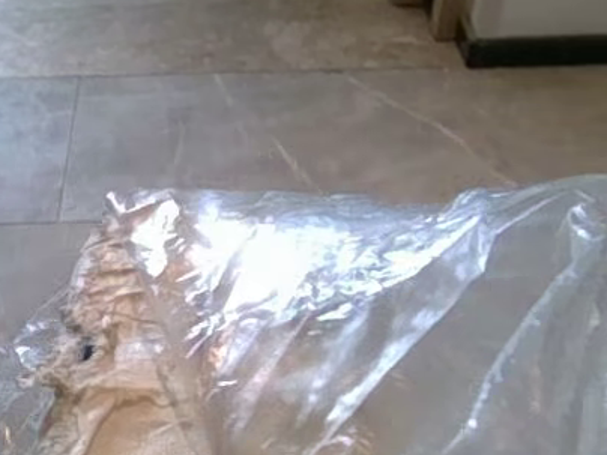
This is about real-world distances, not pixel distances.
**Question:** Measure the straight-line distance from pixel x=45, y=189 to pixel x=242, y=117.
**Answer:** 1.0 feet

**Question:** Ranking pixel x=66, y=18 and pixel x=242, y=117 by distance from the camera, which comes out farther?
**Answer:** pixel x=66, y=18

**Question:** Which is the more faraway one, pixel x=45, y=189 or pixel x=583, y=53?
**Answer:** pixel x=583, y=53

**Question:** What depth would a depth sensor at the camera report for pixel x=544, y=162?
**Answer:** 4.5 feet

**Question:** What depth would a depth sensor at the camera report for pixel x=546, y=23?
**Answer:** 5.1 feet

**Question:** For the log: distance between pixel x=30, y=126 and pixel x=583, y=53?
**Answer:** 2.7 feet

